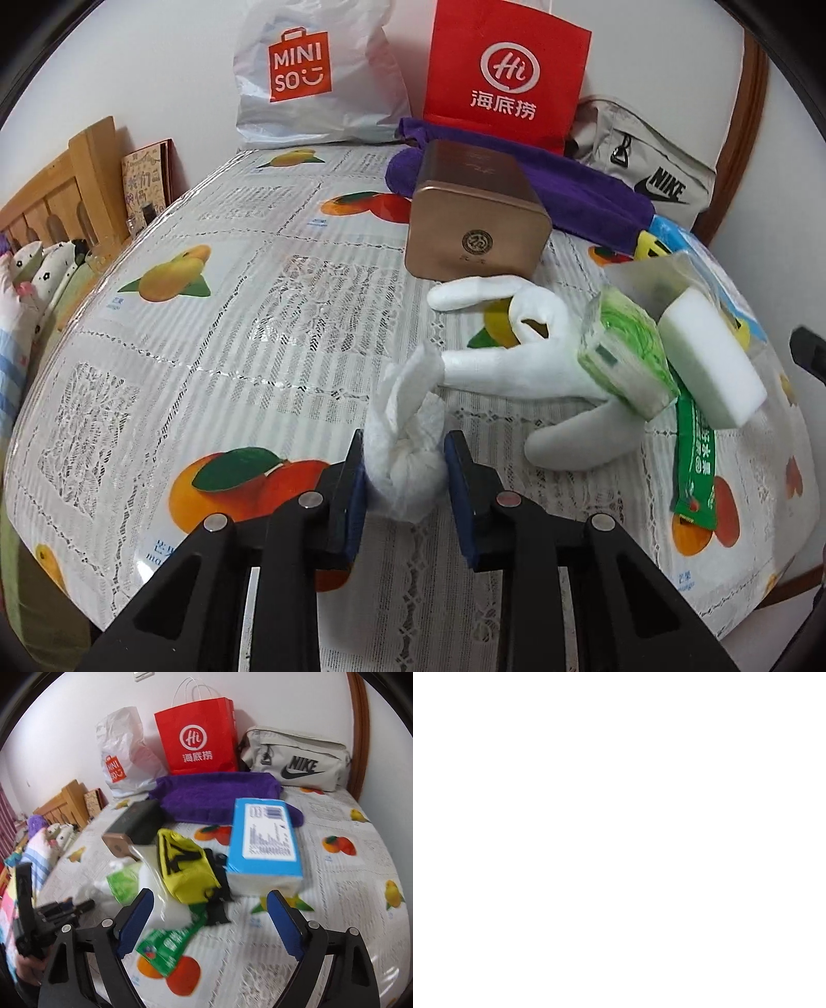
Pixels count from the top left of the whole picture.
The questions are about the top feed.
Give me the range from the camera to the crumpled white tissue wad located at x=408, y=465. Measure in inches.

about 3.8 in

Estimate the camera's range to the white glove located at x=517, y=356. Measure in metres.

about 0.129 m

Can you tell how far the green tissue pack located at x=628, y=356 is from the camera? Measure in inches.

about 4.4 in

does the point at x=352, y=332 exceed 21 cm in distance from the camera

no

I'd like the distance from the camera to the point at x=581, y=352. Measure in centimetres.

about 12.7 cm

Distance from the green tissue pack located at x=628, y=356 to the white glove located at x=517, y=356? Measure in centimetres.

about 5.0 cm

